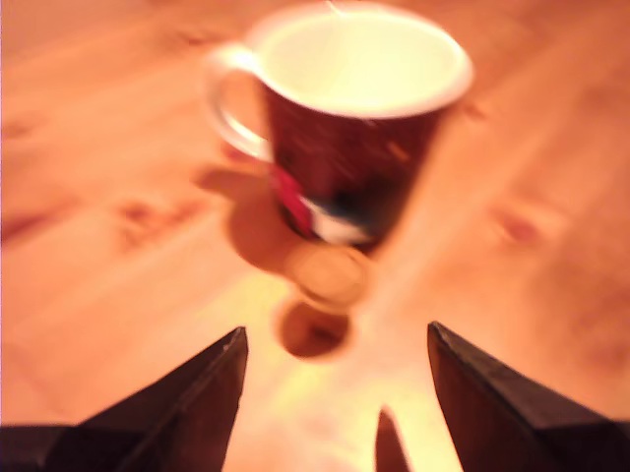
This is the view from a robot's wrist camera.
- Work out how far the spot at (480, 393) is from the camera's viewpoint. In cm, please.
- 9.0 cm.
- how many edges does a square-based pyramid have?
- 8 edges
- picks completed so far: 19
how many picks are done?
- 19 picks
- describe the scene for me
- A dark red mug with a white handle sits on a wooden surface, with a small round tan object just in front of it. Two dark gripper fingers come in from the bottom corners. The image is blurry and has a warm orange tint.
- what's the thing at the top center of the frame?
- It's a mug with a dark reddish outside, a pale inside and a white handle.
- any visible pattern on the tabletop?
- Yes, it has wood grain with darker reddish-brown knots.
